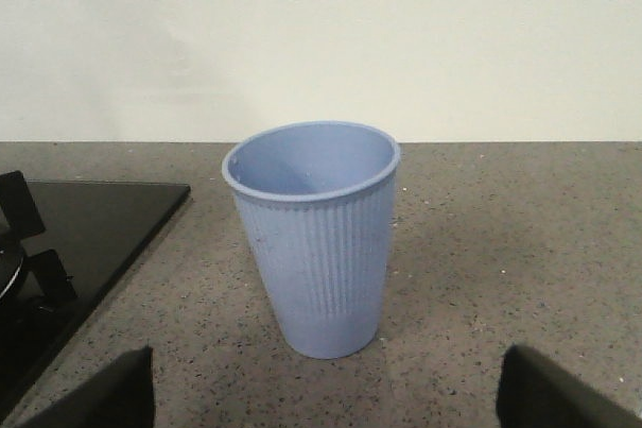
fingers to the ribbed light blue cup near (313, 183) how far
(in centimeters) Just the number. 16.9
